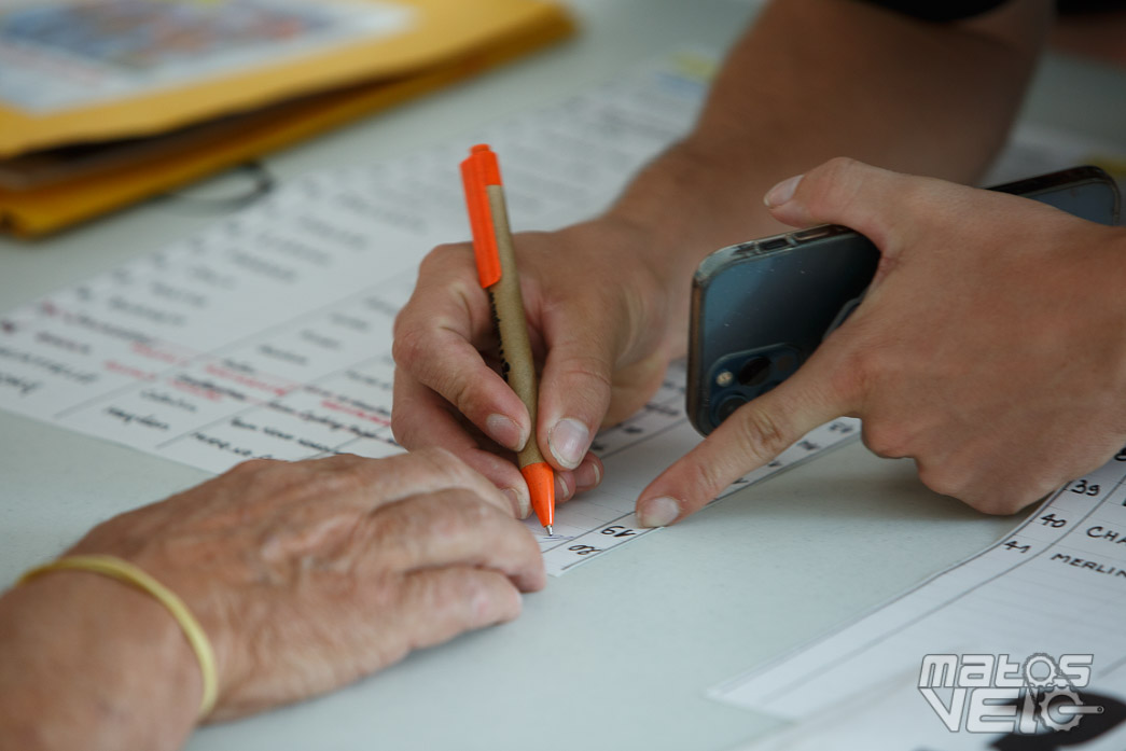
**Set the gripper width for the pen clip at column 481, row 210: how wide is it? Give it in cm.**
0.7 cm, roughly.

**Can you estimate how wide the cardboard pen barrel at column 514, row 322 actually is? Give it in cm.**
Close to 0.9 cm.

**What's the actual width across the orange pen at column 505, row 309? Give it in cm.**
Close to 0.9 cm.

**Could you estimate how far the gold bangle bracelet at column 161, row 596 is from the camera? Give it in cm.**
Maybe 49.1 cm.

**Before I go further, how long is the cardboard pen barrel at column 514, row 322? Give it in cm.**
About 9.0 cm.

